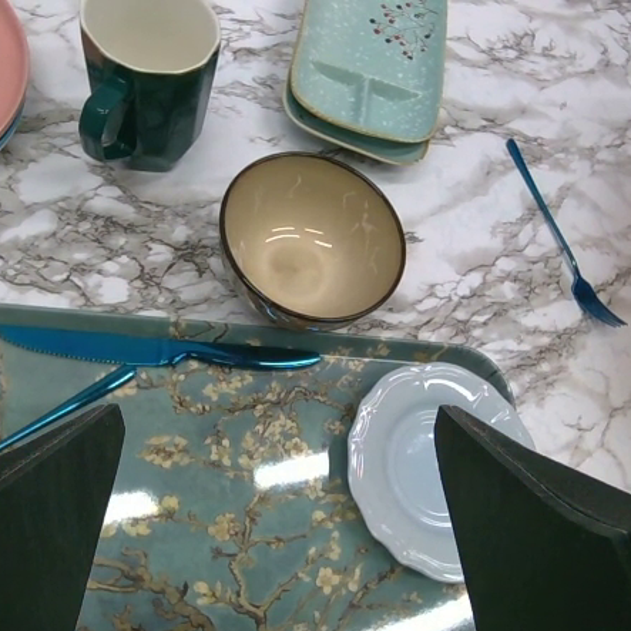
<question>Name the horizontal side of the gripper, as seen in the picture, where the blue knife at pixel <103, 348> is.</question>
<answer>left</answer>
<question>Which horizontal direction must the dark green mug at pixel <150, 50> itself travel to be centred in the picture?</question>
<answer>right</answer>
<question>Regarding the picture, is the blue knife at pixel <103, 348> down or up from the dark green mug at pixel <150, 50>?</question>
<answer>down</answer>
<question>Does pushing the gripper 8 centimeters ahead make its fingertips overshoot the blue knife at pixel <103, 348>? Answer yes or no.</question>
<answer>no</answer>
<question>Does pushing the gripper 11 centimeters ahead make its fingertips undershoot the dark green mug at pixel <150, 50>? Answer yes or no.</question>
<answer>yes</answer>
